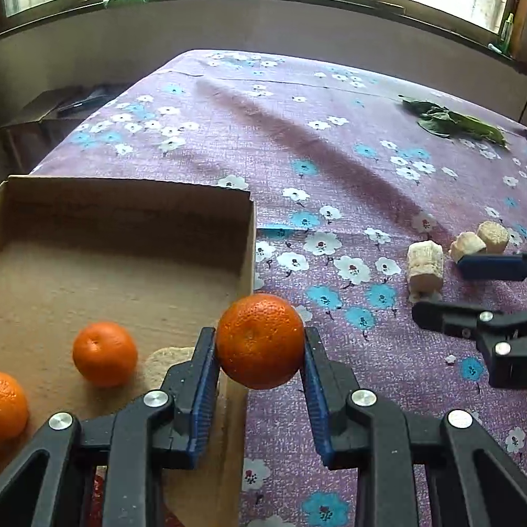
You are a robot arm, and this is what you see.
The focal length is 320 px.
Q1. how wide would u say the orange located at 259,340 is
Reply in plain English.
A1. About 3.1cm across.

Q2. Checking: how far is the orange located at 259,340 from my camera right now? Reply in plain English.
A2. About 10.3cm.

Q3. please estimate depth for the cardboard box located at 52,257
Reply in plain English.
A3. It's 19.6cm away.

